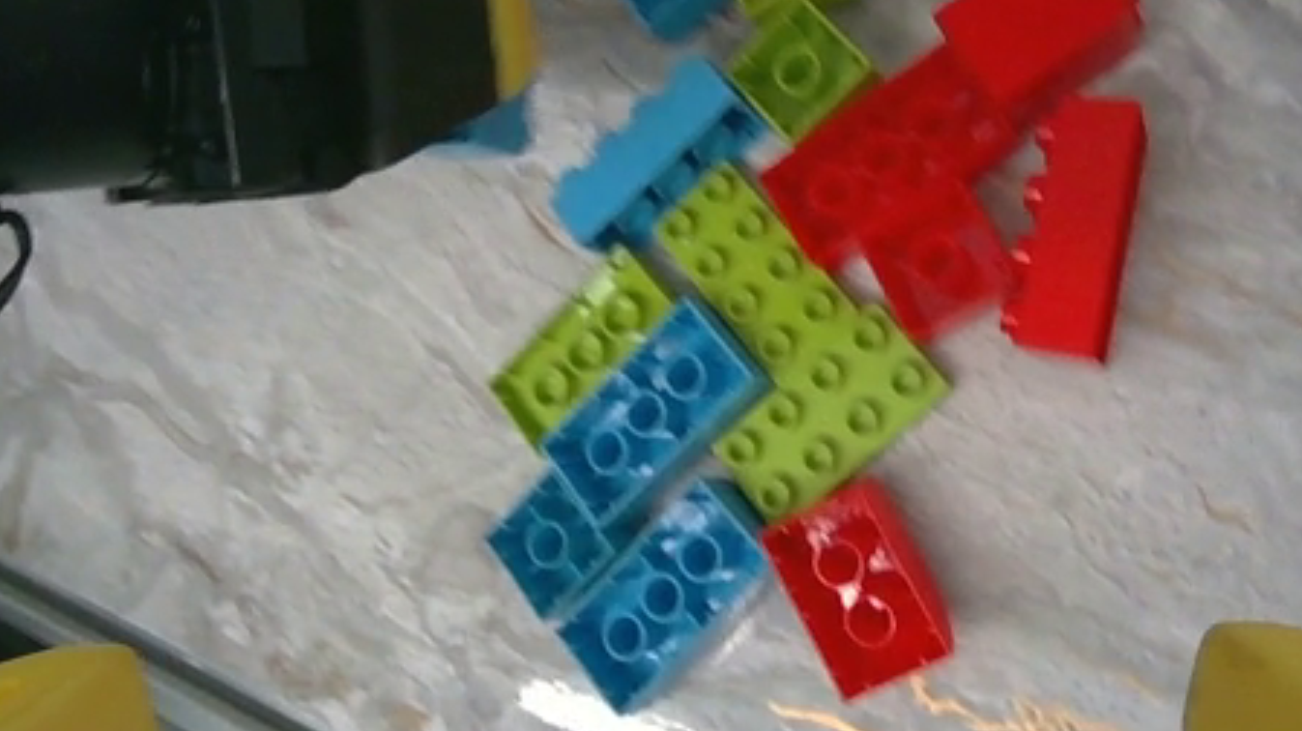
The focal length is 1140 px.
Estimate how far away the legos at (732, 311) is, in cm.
33.4
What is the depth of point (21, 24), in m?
0.200
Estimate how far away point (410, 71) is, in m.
0.239
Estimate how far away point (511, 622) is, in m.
0.357
